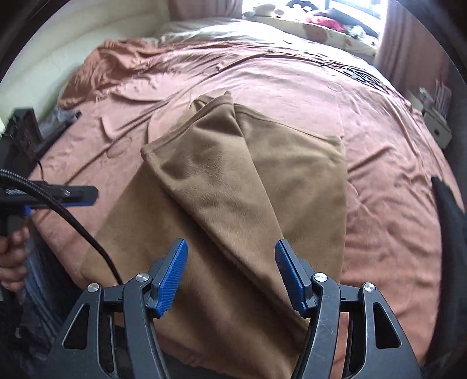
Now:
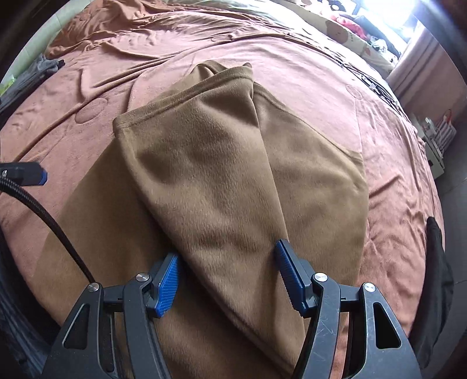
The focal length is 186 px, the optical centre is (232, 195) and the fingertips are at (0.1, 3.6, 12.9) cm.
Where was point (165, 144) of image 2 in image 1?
[178, 158]
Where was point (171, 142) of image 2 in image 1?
[181, 156]
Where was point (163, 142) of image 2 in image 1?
[176, 157]
